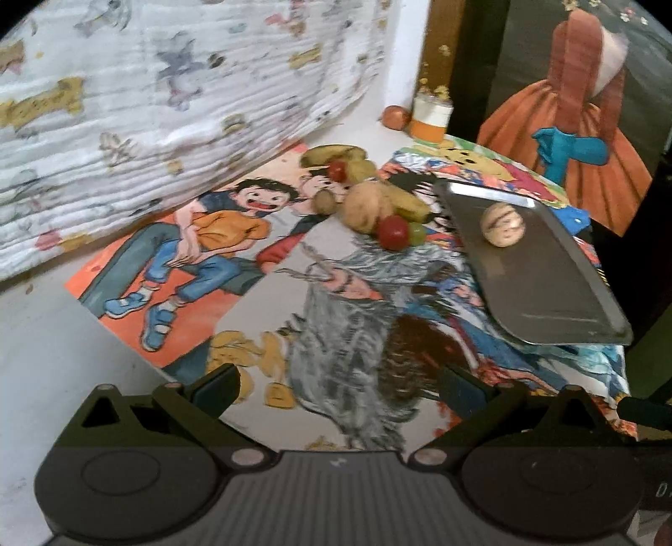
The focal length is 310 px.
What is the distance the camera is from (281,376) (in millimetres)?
175

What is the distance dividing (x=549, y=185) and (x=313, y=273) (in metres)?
0.642

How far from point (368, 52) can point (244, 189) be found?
1.143 feet

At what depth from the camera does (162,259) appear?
0.240m

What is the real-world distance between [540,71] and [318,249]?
88.2 centimetres

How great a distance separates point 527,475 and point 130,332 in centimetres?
23.3

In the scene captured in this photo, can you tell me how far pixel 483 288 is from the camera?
25.5cm

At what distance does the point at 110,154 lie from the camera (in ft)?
0.577

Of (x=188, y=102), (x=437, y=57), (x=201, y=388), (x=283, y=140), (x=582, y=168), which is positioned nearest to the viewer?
(x=201, y=388)

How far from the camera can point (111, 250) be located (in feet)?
0.752

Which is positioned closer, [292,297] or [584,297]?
[292,297]

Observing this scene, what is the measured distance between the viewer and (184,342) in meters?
0.188

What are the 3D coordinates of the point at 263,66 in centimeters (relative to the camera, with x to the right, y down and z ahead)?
(-8.1, -24.0, 26.3)

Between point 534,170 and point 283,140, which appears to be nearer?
point 283,140

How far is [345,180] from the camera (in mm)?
398

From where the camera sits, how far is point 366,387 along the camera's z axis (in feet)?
0.581

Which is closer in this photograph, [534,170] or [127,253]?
[127,253]

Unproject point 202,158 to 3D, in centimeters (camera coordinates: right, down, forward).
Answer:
(-13.2, -12.9, 26.2)

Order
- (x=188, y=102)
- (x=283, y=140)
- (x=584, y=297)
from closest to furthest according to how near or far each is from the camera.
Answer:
(x=188, y=102), (x=584, y=297), (x=283, y=140)

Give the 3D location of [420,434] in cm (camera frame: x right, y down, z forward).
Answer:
(4.4, 7.7, 15.2)

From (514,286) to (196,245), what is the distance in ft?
1.021

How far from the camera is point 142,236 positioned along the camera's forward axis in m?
0.252
